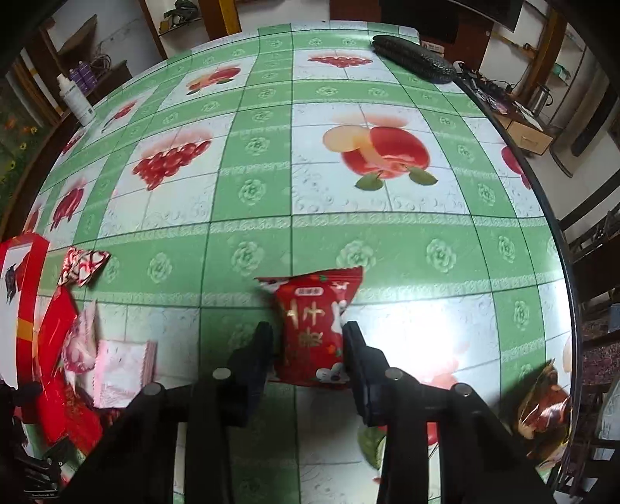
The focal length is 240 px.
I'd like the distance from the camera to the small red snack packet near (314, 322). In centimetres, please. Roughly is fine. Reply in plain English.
Estimated at 10 cm.

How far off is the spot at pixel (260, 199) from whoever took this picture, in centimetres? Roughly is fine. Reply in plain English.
I'd estimate 16 cm.

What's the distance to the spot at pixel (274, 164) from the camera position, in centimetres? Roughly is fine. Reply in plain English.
Roughly 17 cm from the viewpoint.

